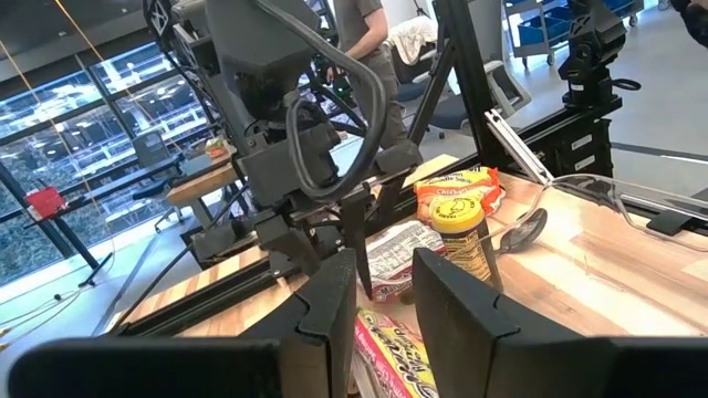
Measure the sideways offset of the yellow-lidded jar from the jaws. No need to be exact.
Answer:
right 8 centimeters
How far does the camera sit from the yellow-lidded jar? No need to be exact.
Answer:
33 centimeters
